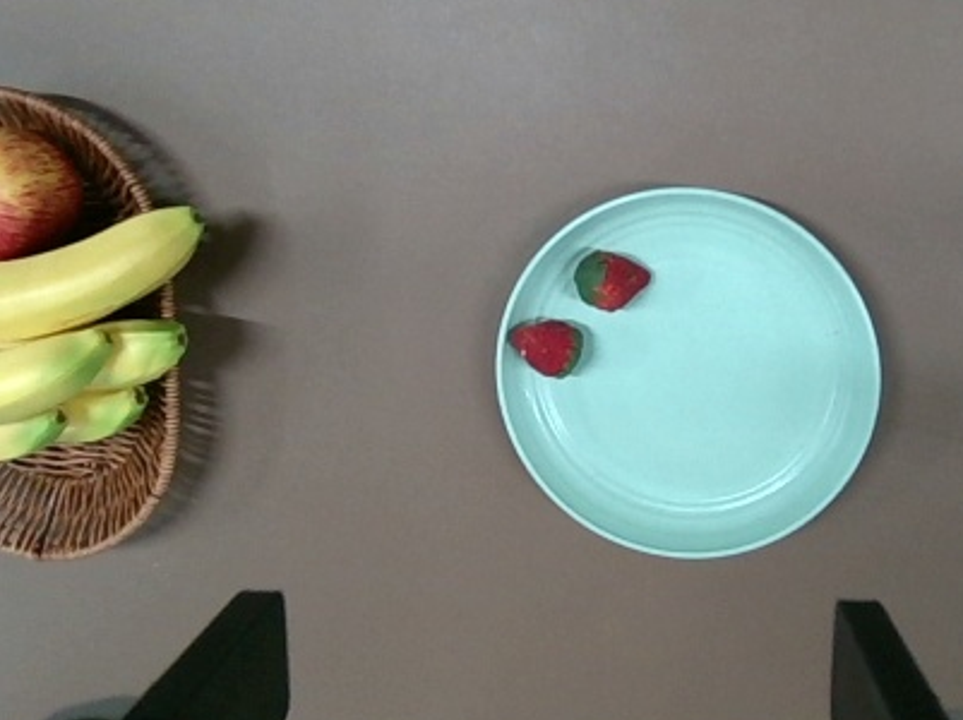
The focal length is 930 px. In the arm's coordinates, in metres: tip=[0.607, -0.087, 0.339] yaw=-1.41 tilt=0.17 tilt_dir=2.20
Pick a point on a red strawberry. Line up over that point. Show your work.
Red strawberry: pixel (608, 279)
Spot straight below the gripper: (697, 313)
Error right in the picture ≈ -0.043 m
Error up in the picture ≈ 0.021 m
Picture right, in the arm's axes = (cos(yaw), sin(yaw)) = (cos(-1.41), sin(-1.41)) = (0.160, -0.987)
Picture up, in the arm's axes = (-sin(yaw), cos(yaw)) = (0.987, 0.160)
Move = error right * picture right + error up * picture up = -0.043 * (0.160, -0.987) + 0.021 * (0.987, 0.160) = (0.014, 0.046) m
New position = tip + move = (0.607, -0.087) + (0.014, 0.046) = (0.621, -0.041) m
Length of the move = sqrt(0.014^2 + 0.046^2) = 0.048 m
Lined up to begin with (within 0.02 m)? 0.048 >= 0.02, so no
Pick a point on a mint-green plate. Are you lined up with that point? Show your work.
Mint-green plate: pixel (712, 421)
Spot straight below the gripper: (697, 313)
Error right in the picture ≈ 0.007 m
Error up in the picture ≈ -0.060 m
Picture right, in the arm's axes = (cos(yaw), sin(yaw)) = (cos(-1.41), sin(-1.41)) = (0.160, -0.987)
Picture up, in the arm's axes = (-sin(yaw), cos(yaw)) = (0.987, 0.160)
Move = error right * picture right + error up * picture up = 0.007 * (0.160, -0.987) + (-0.060) * (0.987, 0.160) = (-0.058, -0.017) m
New position = tip + move = (0.607, -0.087) + (-0.058, -0.017) = (0.549, -0.104) m
Length of the move = sqrt((-0.058)^2 + (-0.017)^2) = 0.060 m
Lined up (within 0.02 m)? 0.060 >= 0.02, so no
